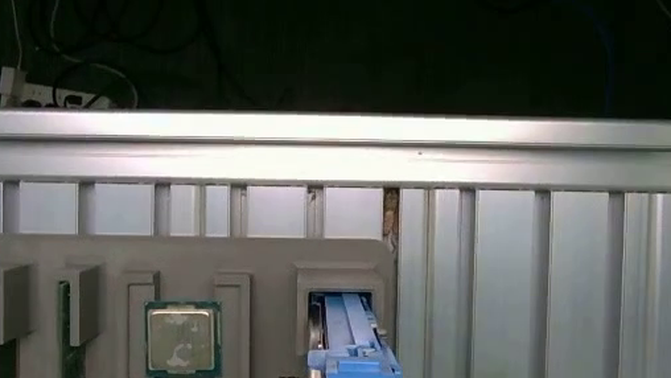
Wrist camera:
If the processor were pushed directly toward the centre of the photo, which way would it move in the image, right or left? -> right
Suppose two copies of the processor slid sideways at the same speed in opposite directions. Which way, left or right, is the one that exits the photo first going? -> left
